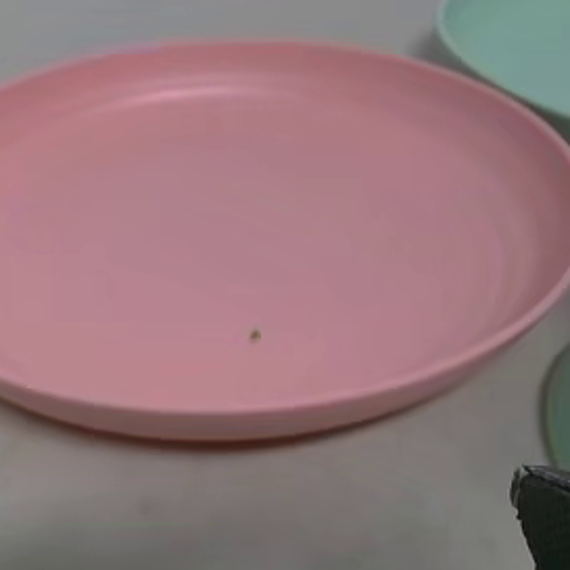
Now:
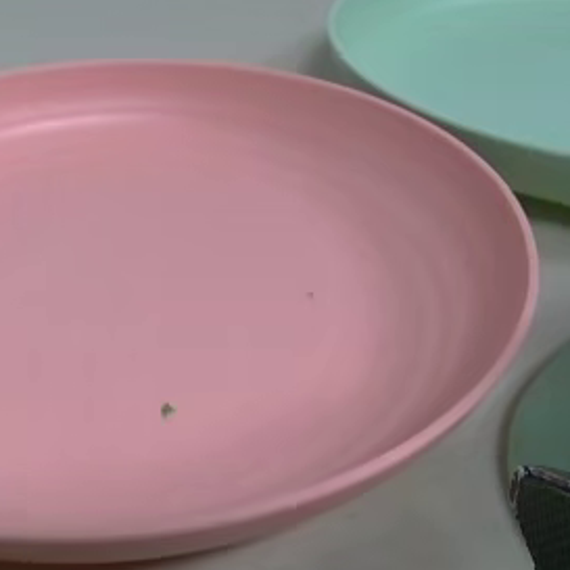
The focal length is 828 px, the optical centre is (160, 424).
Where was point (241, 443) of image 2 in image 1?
[311, 364]
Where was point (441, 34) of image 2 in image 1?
[547, 23]
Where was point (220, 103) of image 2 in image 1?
[327, 79]
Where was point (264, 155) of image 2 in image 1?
[362, 128]
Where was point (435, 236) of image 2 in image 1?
[506, 206]
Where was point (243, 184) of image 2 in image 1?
[340, 153]
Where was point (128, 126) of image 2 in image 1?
[242, 96]
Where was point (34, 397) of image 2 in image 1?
[143, 317]
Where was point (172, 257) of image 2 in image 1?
[270, 212]
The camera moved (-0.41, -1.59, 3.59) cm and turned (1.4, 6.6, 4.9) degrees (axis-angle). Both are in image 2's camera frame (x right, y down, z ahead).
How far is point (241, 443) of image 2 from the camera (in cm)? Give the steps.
Match in image 1: (311, 364)
Lens distortion: small
Corrected for the turn = (311, 364) rotated by (-1.4, -6.6, -4.9) degrees = (209, 377)
Parallax in y = 377 - 443 = -66 px
Pixels from centre = 377 - 424 = -47 px
Depth = (focal length × move down - pixels from centre × move ahead) / parallax = (828 × (-1.59) - (-47) × 3.59) / (-66) = (-1316.52 - (-168.73)) / (-66) = -1147.79 / (-66) = 17.4 cm
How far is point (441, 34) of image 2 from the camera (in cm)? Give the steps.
Match in image 1: (547, 23)
Lens distortion: too large to triangulate
Depth ≈ 31.9 cm
